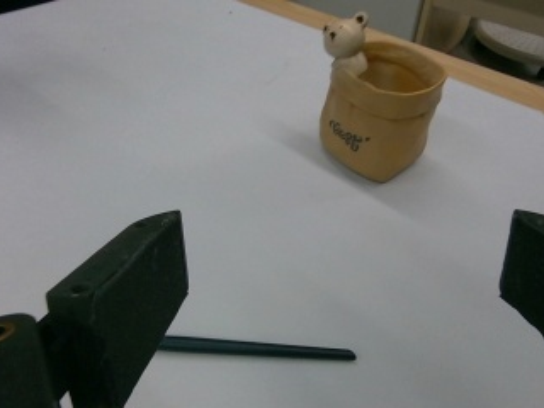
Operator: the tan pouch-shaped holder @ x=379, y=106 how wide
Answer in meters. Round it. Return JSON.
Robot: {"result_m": 0.07}
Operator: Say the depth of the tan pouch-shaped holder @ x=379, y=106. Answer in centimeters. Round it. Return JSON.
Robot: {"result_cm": 23}
